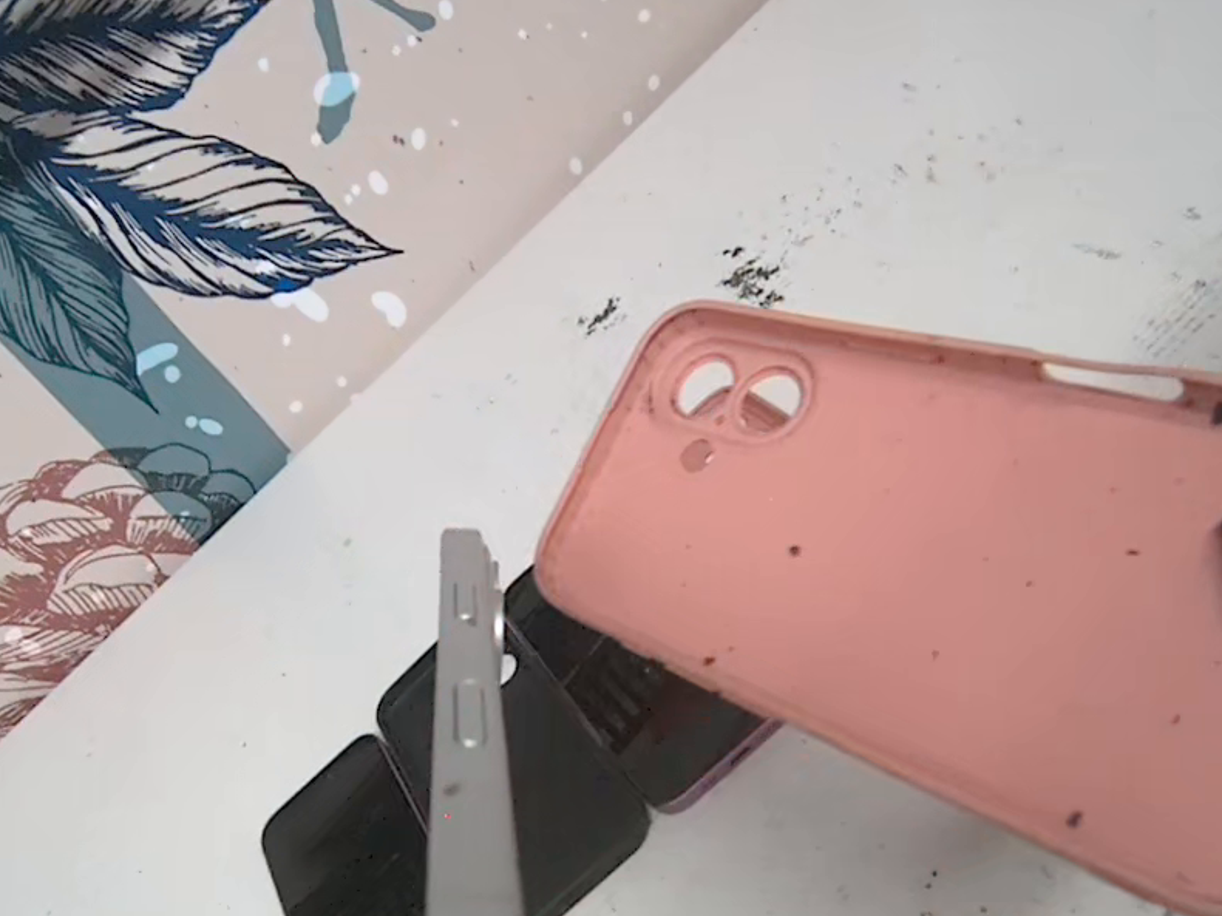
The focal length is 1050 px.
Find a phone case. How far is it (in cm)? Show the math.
Location: (984, 632)
Edge pixels: (913, 784), (1111, 365)
Apparent span = √((1111 - 913)² + (784 - 365)²) = 463 px
Real span ≈ 7.7 cm
Distance = focal length · real span / apparent span = 1050 · 7.7 / 463 = 17.5 cm
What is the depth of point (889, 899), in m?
0.32
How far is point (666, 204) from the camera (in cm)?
64.3
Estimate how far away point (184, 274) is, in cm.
65.8
